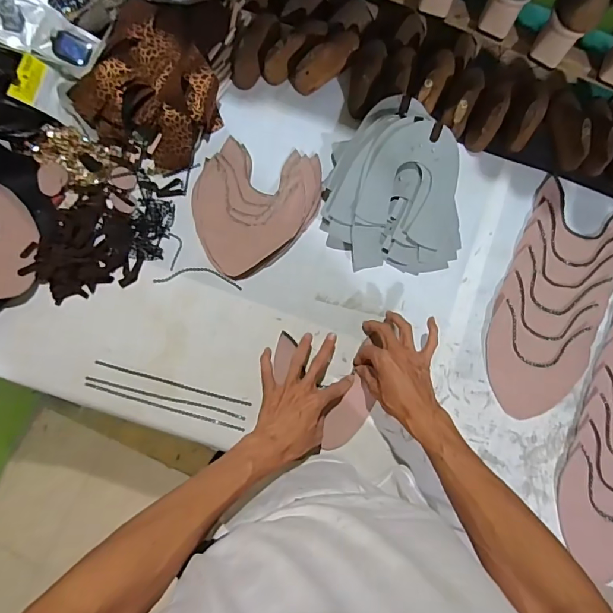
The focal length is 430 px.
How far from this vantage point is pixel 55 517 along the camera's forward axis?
4.482 ft

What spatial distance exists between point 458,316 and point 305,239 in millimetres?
269

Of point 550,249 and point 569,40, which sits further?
point 550,249

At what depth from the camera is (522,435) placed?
62.2 cm

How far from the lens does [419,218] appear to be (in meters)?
0.63

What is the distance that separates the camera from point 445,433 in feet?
1.58

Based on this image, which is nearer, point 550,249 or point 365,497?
point 365,497

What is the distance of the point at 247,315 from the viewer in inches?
26.10

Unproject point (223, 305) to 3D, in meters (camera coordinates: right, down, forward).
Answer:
(-0.125, -0.003, 0.665)

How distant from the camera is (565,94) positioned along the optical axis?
2.164 feet

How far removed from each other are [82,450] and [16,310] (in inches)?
36.06

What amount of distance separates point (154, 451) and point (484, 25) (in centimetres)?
141.4

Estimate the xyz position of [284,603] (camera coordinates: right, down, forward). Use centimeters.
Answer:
(-1.3, 19.0, 27.6)

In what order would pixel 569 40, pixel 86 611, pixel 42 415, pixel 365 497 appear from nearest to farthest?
pixel 86 611, pixel 365 497, pixel 569 40, pixel 42 415

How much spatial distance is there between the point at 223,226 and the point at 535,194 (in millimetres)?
503

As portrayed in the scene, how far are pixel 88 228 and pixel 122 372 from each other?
0.23 m

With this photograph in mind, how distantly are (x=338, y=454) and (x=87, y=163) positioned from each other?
581 millimetres

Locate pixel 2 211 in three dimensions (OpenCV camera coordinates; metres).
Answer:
(-0.448, -0.142, 0.669)

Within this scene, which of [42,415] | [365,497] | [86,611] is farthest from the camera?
[42,415]

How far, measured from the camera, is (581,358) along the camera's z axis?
2.078ft

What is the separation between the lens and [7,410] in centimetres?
134.9

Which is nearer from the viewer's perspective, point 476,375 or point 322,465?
point 322,465

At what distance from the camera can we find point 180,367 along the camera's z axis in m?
0.65
